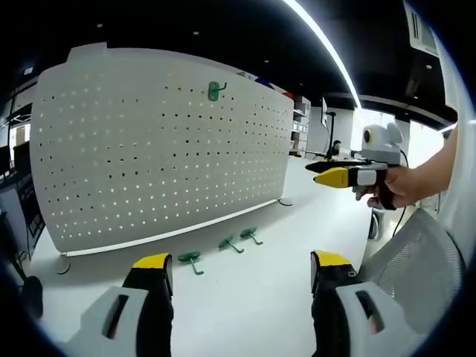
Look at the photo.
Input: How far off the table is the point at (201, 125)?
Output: It's 238 mm up.
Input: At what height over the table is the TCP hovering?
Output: The tips are 143 mm up.
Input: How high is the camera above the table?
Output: It's 229 mm up.
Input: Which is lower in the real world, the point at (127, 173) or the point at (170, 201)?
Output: It's the point at (170, 201).
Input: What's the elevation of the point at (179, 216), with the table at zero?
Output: Its height is 44 mm.
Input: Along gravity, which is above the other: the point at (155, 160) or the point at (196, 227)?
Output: The point at (155, 160) is higher.
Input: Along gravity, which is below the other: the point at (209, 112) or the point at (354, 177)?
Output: It's the point at (354, 177).
